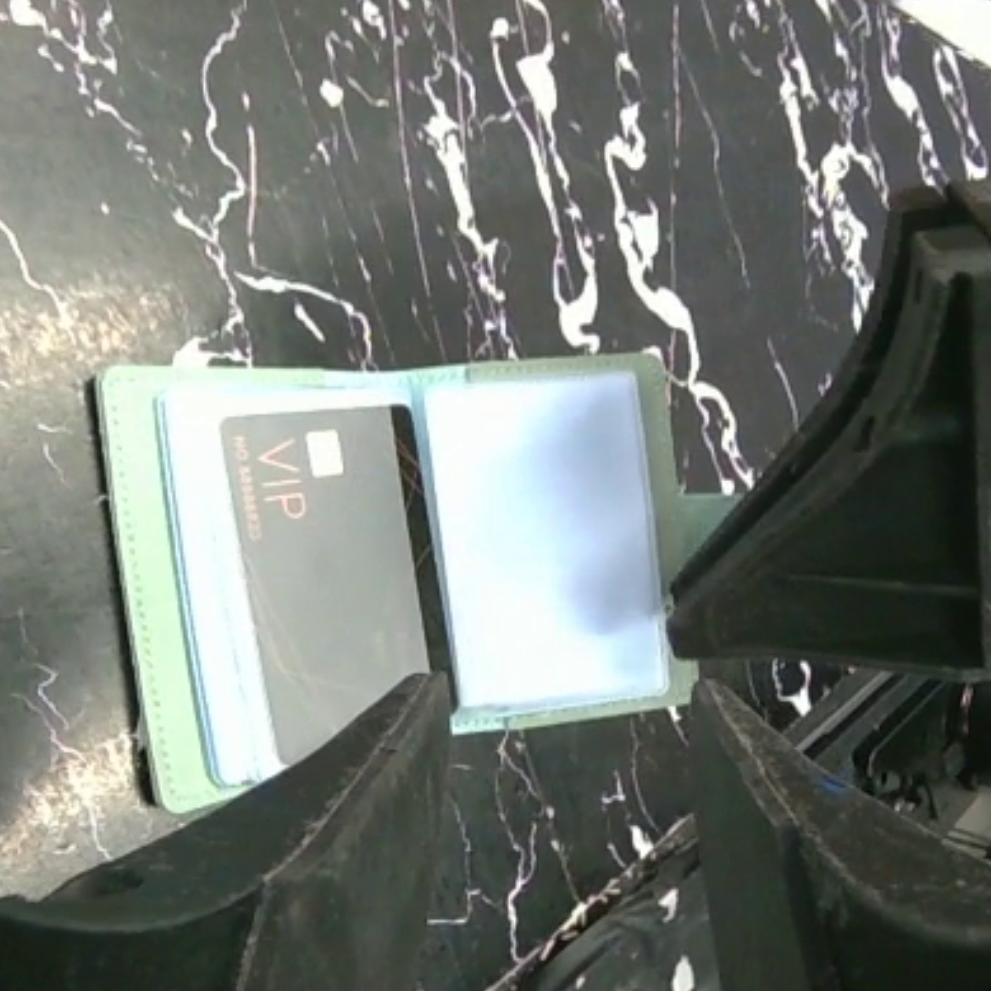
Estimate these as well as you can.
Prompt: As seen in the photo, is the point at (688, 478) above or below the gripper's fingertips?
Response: above

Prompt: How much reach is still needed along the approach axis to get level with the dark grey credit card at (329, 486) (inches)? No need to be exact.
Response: 4 inches

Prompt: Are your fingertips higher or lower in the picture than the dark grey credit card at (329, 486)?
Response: lower

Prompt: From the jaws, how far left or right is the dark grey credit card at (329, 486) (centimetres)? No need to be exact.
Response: 6 centimetres to the left

